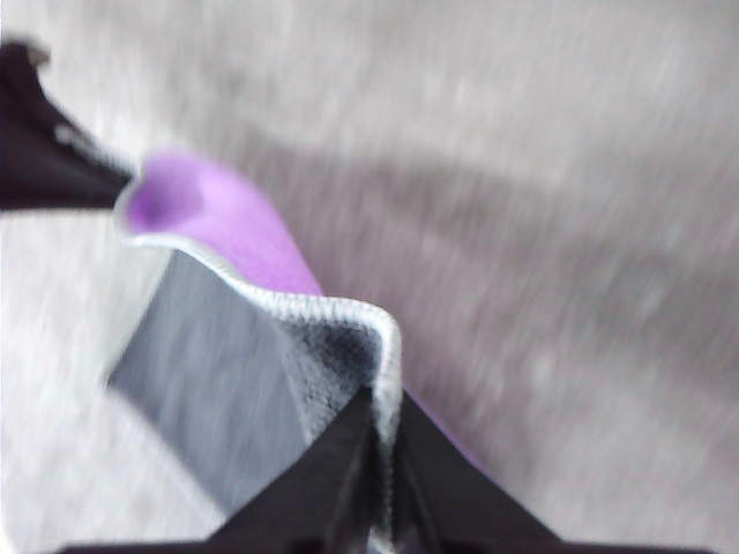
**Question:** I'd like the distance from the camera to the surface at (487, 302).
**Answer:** Approx. 20.3 cm

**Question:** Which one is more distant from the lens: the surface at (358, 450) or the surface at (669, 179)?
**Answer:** The surface at (669, 179)

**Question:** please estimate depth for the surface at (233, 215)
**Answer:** Approx. 23.6 cm

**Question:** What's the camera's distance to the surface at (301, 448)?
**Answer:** Approx. 23.8 cm

